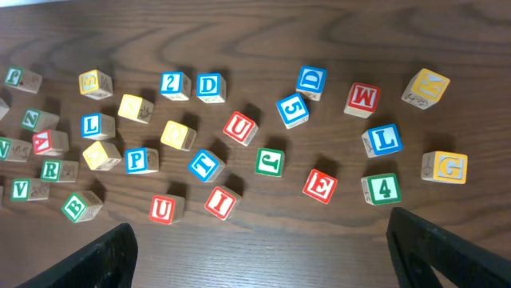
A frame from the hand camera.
**The light-wood cube at pixel column 101, row 155 sits toward which compass direction, east or west, if this photo was taken with the camera level and looking north?**
West

**If the image were cropped to keep only x >= width / 2, would the light-wood cube at pixel column 101, row 155 be cut out?**
Yes

